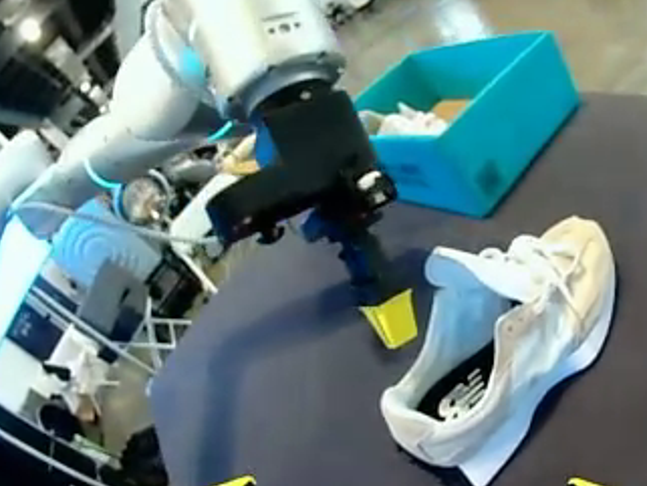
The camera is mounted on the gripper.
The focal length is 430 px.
The range from the camera to the shoe @ (x=516, y=343) is 0.29 m.
The z-distance from the camera to point (x=57, y=257) is 2.89 m.
Measured from the camera, point (x=136, y=19) is 5.07 m away.
From where the picture was taken, point (x=474, y=178) is about 0.52 m away.
Measured from the camera, point (x=248, y=323) is 0.79 m away.
For point (x=166, y=482) versus point (x=113, y=238), the deeper object is point (x=113, y=238).
